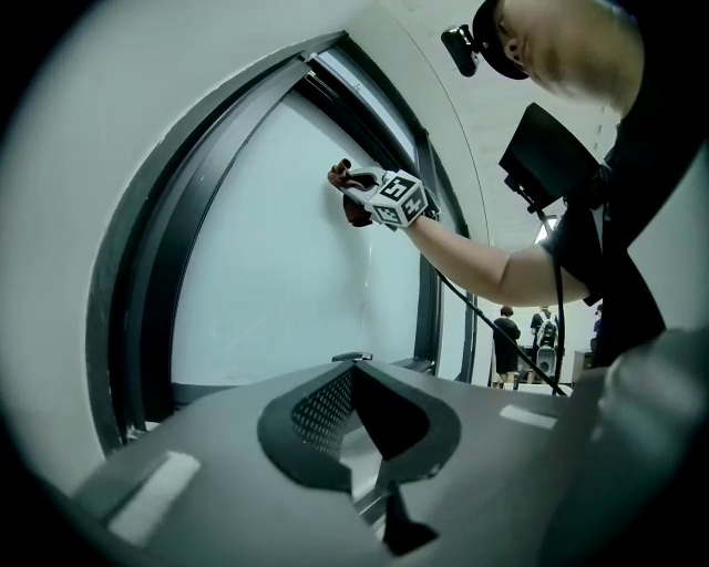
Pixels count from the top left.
Between the spot at pixel 465,311 and the spot at pixel 366,203, the greater distance from the camera belongs to the spot at pixel 465,311.
The camera's distance to the spot at pixel 278,163 comes out to 11.9 inches.
The z-distance from the camera to the spot at pixel 434,343 is 26.8 inches.
